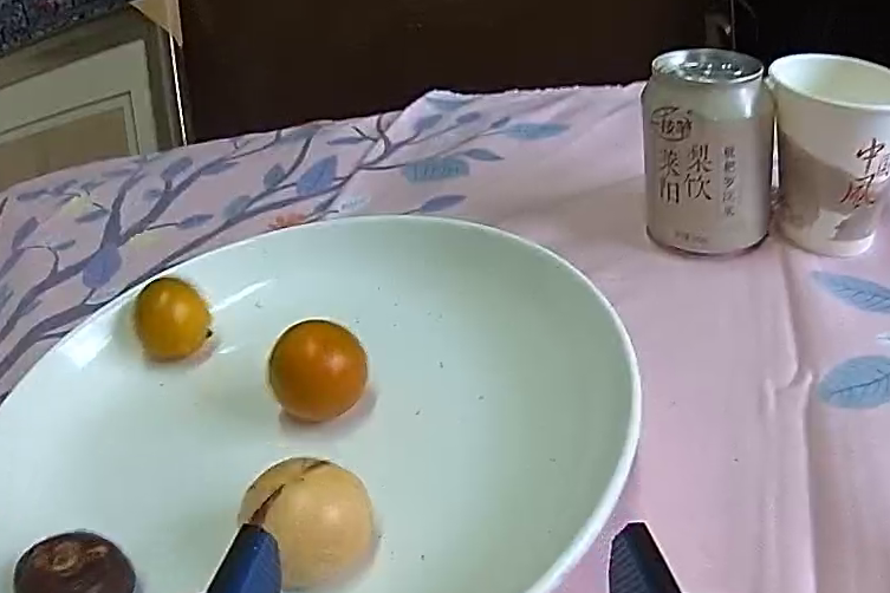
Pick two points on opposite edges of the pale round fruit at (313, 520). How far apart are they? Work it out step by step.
Actual size ≈ 4.1 cm
Endpoints: (276, 463), (349, 575)
Apparent size = √((349 - 276)² + (575 - 463)²) = 134 px
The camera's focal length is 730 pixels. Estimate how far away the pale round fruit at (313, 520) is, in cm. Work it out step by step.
Depth = focal length × actual size / apparent size = 730 × 4.1 / 134 = 22.3 cm
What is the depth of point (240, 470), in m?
0.266
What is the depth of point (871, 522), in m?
0.199
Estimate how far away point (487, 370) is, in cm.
28.5
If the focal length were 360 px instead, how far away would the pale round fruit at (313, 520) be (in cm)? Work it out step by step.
Depth = focal length × actual size / apparent size = 360 × 4.1 / 134 = 11.0 cm
